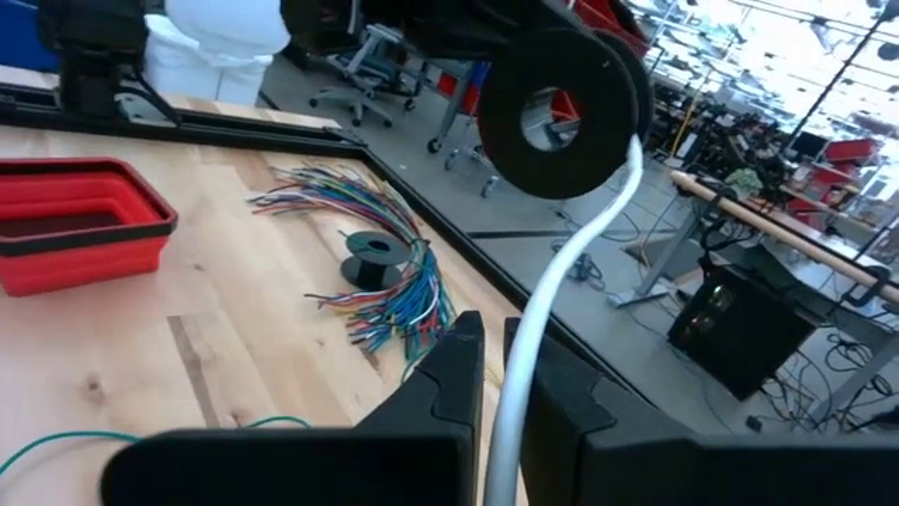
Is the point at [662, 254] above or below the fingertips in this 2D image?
Above
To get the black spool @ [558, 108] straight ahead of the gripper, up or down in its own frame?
Up
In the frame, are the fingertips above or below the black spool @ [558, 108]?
Below
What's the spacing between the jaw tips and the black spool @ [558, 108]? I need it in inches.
Approximately 4.9 inches
